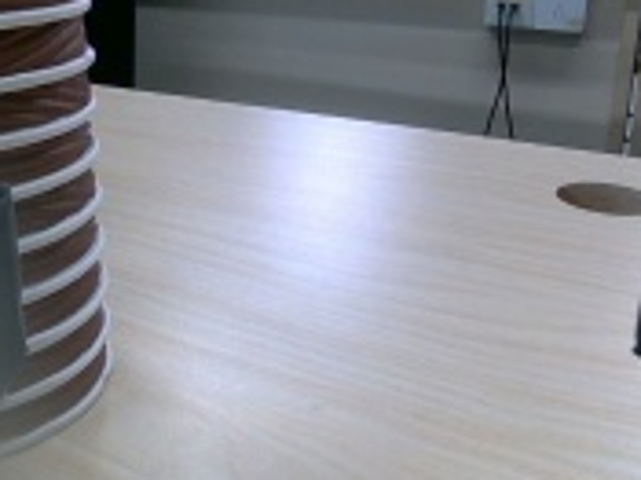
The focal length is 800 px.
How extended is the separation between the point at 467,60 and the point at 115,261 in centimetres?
127.5

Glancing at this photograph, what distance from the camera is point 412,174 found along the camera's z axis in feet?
1.46

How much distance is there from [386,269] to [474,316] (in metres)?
0.05

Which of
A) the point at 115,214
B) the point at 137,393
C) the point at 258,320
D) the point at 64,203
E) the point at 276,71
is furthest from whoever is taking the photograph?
the point at 276,71

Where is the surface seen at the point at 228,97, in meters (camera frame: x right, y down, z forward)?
(-0.207, -0.322, 1.761)

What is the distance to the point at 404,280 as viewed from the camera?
320 mm

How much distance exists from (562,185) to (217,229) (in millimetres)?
190

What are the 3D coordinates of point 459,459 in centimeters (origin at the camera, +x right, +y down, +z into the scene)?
(3.6, 5.7, 21.7)

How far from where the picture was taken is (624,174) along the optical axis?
453 millimetres

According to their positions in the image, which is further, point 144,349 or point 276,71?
point 276,71

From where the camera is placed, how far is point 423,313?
294mm

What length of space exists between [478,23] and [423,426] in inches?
52.84

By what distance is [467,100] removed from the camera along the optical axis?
1.53 m

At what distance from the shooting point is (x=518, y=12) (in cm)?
139.9

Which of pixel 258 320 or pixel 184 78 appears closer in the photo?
pixel 258 320

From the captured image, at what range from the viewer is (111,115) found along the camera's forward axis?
0.55 meters

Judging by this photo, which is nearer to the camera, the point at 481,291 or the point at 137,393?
the point at 137,393

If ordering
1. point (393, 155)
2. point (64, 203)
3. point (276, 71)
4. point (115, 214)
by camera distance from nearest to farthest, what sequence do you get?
point (64, 203) → point (115, 214) → point (393, 155) → point (276, 71)

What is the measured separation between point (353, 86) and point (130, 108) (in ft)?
3.59

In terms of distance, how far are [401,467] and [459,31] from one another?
4.505 feet

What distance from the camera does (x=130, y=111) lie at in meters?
0.56

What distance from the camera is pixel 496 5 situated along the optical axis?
55.44 inches

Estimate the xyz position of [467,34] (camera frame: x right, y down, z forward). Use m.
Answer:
(0.272, -0.384, 1.483)
